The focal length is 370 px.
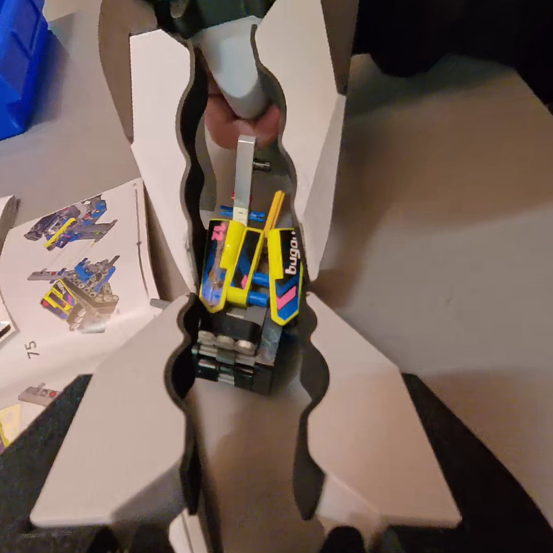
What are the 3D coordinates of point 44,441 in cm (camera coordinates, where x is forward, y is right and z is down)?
(6.8, -4.7, 3.4)

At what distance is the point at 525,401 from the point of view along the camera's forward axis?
14.9 centimetres

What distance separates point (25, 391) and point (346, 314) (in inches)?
6.33

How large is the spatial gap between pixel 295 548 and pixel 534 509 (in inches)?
3.91

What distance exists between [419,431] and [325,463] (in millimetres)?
23

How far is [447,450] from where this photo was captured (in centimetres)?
7.3

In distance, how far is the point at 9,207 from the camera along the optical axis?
271 millimetres

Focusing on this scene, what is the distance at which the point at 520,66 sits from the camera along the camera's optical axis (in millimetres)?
272

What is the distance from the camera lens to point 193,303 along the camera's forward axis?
125mm

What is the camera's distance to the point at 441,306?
17.9cm

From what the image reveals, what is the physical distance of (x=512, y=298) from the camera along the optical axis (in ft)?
0.577

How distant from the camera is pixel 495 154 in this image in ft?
0.747

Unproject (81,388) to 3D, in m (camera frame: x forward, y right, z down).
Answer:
(0.083, -0.047, 0.028)

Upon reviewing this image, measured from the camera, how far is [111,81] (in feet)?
0.516

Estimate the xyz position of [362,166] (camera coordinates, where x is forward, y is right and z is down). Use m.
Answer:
(0.240, 0.050, -0.061)

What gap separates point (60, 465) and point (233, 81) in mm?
175
